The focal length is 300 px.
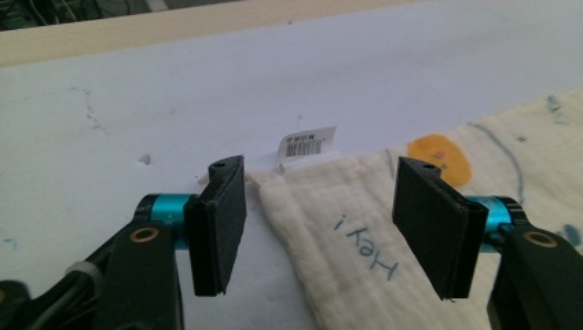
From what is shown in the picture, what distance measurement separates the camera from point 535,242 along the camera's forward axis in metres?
0.063

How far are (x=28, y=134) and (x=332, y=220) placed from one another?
158mm

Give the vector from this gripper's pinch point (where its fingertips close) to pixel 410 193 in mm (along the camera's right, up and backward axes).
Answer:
(27, -1, 22)

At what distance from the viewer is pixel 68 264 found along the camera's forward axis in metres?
0.117

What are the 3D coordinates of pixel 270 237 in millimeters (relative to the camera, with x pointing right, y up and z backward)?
(-9, -32, -131)

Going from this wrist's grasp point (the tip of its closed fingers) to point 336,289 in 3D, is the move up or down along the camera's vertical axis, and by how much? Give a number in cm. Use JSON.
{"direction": "down", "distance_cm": 4.3}

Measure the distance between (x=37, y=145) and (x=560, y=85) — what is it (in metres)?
0.332

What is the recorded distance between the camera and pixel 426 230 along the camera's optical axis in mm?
81

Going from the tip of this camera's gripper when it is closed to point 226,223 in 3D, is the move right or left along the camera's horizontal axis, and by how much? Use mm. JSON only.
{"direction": "left", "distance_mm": 26}

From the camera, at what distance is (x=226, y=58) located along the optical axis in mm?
197

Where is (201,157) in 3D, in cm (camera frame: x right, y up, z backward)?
(-4.6, 0.4, -15.1)

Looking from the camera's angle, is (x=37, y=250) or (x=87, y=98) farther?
(x=87, y=98)

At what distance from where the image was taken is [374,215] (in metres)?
0.142

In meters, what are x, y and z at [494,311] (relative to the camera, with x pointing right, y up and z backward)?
(0.046, -0.034, -0.068)

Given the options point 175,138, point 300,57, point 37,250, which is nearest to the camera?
point 37,250

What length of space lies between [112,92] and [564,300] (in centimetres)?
20.2

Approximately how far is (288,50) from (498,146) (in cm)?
14.6

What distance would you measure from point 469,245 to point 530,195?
0.407 ft

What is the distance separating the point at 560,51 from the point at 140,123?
1.048 feet

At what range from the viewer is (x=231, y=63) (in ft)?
0.636

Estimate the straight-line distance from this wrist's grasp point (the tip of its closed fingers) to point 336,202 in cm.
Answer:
3.4

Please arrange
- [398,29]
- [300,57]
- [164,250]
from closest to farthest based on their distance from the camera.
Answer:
[164,250] < [300,57] < [398,29]

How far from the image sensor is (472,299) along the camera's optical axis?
4.88 inches

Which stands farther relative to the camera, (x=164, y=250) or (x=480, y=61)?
(x=480, y=61)

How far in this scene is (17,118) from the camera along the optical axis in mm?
154

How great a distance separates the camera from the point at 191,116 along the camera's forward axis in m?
0.166

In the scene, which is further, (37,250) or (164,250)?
(37,250)
